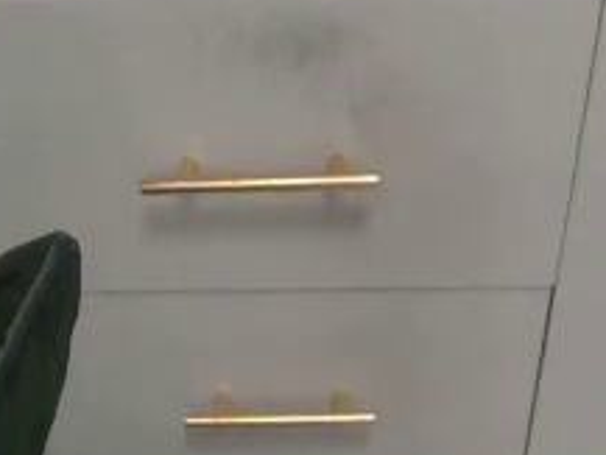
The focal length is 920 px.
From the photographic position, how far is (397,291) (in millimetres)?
651

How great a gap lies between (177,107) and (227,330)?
18.4 centimetres

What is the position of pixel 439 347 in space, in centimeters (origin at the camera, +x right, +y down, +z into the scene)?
(10.3, 9.2, 68.3)

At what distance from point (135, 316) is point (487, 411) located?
11.33 inches

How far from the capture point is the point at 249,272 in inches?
25.20

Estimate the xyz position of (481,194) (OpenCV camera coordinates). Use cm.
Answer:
(11.8, -2.1, 60.0)

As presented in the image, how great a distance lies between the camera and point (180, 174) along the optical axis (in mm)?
593

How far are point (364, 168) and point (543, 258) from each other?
0.147 meters

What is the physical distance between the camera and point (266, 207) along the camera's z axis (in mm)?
608

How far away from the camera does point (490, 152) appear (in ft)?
1.907

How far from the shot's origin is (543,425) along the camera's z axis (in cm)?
73.7

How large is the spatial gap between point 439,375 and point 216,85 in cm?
29.0

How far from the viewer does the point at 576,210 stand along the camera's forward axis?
1.999ft

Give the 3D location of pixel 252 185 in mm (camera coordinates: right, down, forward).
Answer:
(-30, -24, 571)

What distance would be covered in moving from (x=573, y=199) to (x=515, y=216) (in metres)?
0.040

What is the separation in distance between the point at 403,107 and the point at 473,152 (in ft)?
0.183

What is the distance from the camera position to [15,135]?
57.9cm

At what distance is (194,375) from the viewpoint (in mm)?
699
